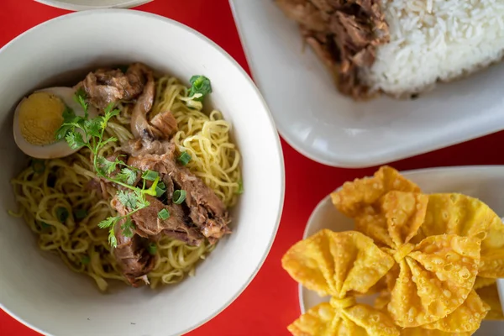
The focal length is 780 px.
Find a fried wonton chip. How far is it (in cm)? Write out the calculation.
Pixel: (424, 262)
Edge pixels: (401, 191), (443, 316)
Span in the image = sqrt((443 - 401)^2 + (316 - 191)^2) = 132 px
Actual span ≈ 7.4 cm
Depth = focal length * actual span / span in the image = 780 * 7.4 / 132 = 43.7 cm
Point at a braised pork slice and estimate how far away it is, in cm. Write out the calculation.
Pixel: (186, 181)
Edge pixels: (138, 141), (228, 232)
Span in the image = sqrt((228 - 138)^2 + (232 - 141)^2) = 128 px
Actual span ≈ 6.8 cm
Depth = focal length * actual span / span in the image = 780 * 6.8 / 128 = 41.4 cm
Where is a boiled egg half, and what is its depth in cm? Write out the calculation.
Pixel: (45, 122)
Edge pixels: (25, 153), (67, 87)
Span in the image = sqrt((67 - 25)^2 + (153 - 87)^2) = 78 px
Actual span ≈ 4.1 cm
Depth = focal length * actual span / span in the image = 780 * 4.1 / 78 = 41.0 cm
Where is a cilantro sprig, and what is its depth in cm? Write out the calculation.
Pixel: (106, 167)
Edge pixels: (76, 93), (133, 233)
Span in the image = sqrt((133 - 76)^2 + (233 - 93)^2) = 151 px
Actual span ≈ 7.8 cm
Depth = focal length * actual span / span in the image = 780 * 7.8 / 151 = 40.3 cm
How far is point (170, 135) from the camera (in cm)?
42.7
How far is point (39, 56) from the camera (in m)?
0.399
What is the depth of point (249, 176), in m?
0.424
